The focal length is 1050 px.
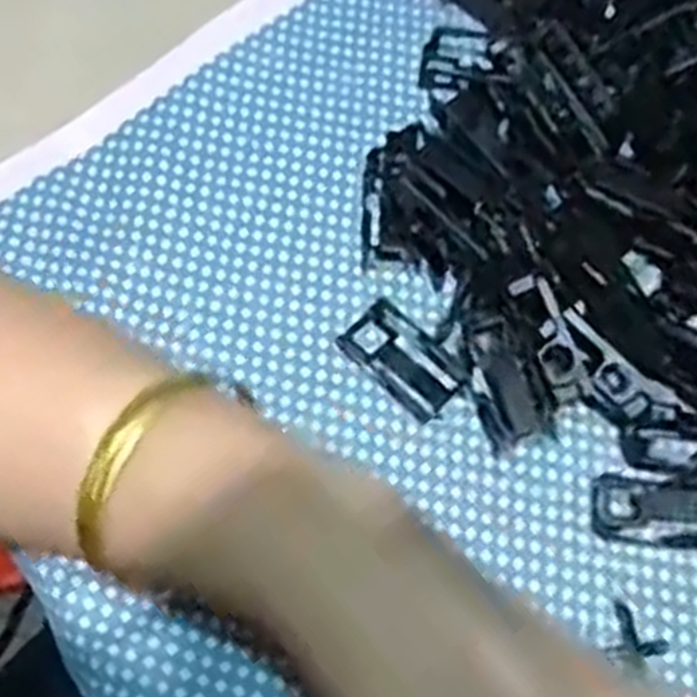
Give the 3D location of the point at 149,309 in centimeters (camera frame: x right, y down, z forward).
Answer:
(-6.1, -1.1, 32.5)

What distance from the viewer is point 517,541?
290 millimetres

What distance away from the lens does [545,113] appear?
1.087 feet

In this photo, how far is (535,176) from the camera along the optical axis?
0.329m

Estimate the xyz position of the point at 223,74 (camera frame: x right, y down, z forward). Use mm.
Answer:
(-42, -91, 365)

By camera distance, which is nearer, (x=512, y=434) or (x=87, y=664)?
(x=87, y=664)

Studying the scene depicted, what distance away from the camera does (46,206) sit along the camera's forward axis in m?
0.345

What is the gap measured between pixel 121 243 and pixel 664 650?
203 mm

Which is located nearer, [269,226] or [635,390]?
[635,390]

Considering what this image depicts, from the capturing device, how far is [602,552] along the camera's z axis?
0.289 meters

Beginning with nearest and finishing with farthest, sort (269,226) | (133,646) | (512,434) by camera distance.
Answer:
(133,646), (512,434), (269,226)

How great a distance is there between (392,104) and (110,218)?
10.2 centimetres

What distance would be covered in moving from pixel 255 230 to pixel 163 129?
49 mm

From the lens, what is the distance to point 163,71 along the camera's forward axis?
363mm

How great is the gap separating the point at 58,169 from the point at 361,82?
0.106 metres

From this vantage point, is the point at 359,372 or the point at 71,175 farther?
the point at 71,175

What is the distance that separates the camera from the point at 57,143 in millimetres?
352

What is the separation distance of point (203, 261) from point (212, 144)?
0.044 m

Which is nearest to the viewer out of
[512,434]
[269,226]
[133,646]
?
[133,646]

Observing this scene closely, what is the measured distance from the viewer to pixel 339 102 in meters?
0.365

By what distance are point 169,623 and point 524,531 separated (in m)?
0.102

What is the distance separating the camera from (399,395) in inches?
12.31

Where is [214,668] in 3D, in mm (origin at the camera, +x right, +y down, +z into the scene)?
(-36, 86, 274)
